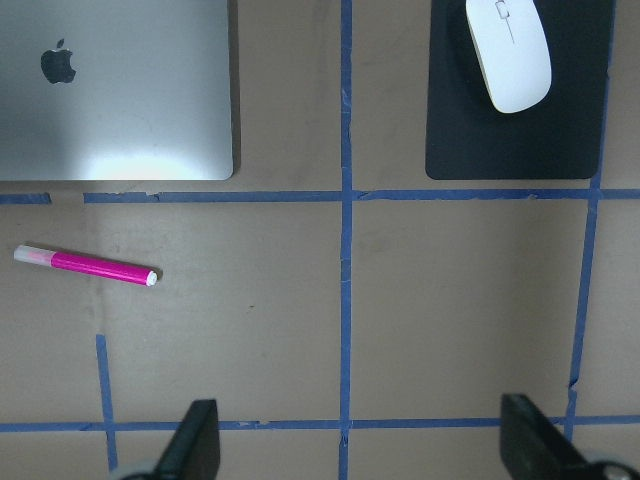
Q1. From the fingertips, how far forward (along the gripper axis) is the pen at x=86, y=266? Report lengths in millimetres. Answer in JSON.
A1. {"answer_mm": 282}

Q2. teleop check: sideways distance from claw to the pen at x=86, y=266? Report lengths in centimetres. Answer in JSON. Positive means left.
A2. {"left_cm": 23.6}

